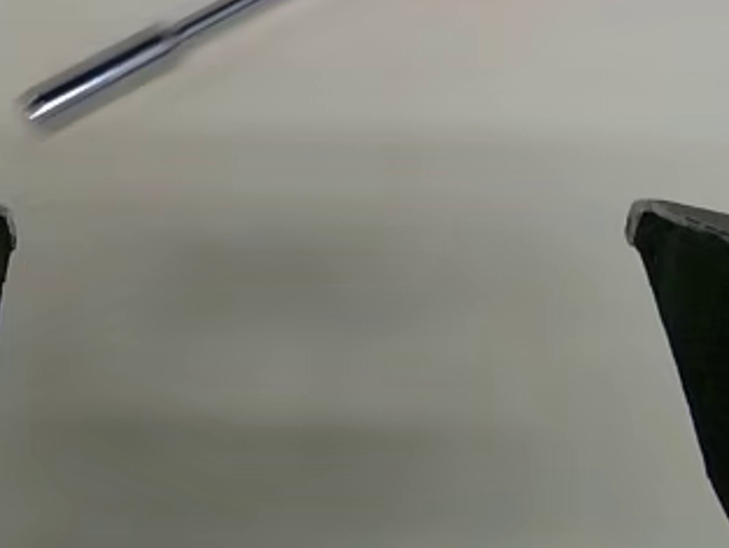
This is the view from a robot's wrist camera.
### Does pixel (196, 89) fall at a range of less than 20 in from the camera?
A: No
B: Yes
B

### Which is nearest the camera out of pixel (159, 96) and pixel (704, 388)?
A: pixel (159, 96)
B: pixel (704, 388)
B

### What's the distance to pixel (157, 66) from the camera position?
A: 20.3 in
B: 12.2 in
C: 33.8 in
D: 7.4 in
D

### How far from the camera would you say pixel (720, 453) is?
A: 5.9 in
B: 16.2 in
C: 9.8 in
D: 3.6 in
D

### How far does pixel (157, 54) lie from the point of view of this shot?
A: 7.4 in
B: 14.4 in
A

### Not the pixel distance, the real one: how far is pixel (171, 54) from pixel (196, 89)? [inches]
0.5 in

### Estimate the distance that separates pixel (704, 388) and pixel (157, 66).
A: 2.5 in
B: 0.6 in
C: 5.2 in
D: 1.2 in
C

### how far between pixel (157, 54) and pixel (159, 96)
[inches]
0.4 in

